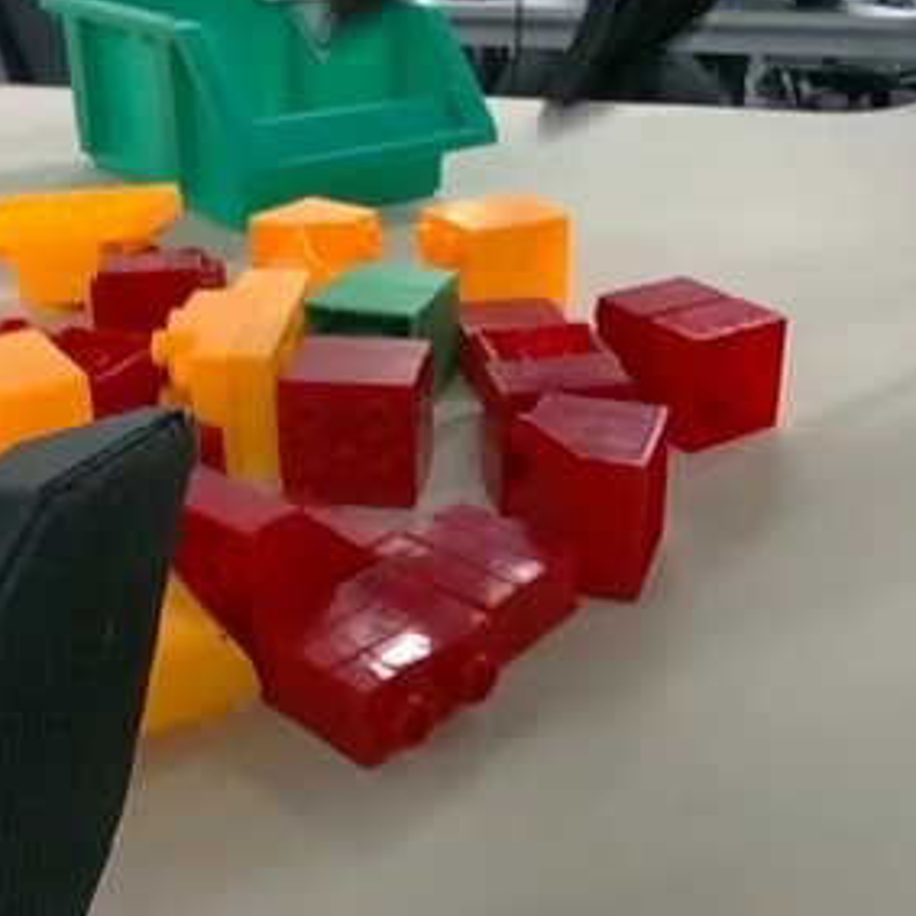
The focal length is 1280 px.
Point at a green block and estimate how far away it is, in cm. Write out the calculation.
Location: (383, 296)
Endpoints: (336, 281), (457, 337)
Apparent size = √((457 − 336)² + (337 − 281)²) = 133 px
Actual size ≈ 4.0 cm
Depth = focal length × actual size ÷ apparent size = 1280 × 4.0 ÷ 133 = 38.5 cm
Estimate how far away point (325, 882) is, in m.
0.202
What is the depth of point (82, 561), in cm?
7.7
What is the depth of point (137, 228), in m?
0.446
